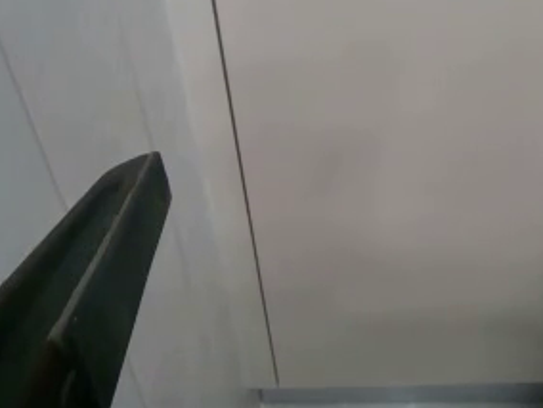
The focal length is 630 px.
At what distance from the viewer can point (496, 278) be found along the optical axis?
59.4cm

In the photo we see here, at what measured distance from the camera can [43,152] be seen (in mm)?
266

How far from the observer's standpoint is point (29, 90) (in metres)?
0.256

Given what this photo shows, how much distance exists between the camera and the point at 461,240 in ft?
1.853

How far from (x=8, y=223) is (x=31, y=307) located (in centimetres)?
16.2

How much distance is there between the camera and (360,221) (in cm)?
55.9

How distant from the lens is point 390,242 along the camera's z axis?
572 millimetres

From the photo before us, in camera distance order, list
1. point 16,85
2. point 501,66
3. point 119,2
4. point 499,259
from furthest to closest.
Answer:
point 499,259
point 501,66
point 119,2
point 16,85

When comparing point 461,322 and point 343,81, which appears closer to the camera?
point 343,81

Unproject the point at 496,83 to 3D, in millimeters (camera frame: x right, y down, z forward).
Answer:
(175, -94, 465)

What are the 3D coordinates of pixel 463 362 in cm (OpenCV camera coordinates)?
(21.7, 17.9, 68.0)

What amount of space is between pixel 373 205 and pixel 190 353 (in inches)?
7.78

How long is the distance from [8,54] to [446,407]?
0.716m

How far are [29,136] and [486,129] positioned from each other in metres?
0.358

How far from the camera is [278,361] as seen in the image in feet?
2.281

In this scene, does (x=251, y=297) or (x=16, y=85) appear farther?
(x=251, y=297)

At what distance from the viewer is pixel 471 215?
0.546m

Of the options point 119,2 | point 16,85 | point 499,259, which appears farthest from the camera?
point 499,259

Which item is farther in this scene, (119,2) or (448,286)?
(448,286)

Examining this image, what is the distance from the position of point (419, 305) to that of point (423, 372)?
0.114 metres

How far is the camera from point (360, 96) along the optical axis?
18.97 inches

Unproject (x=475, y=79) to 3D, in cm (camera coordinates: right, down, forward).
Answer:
(15.8, -9.6, 46.4)

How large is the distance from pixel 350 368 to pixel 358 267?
16.0 centimetres
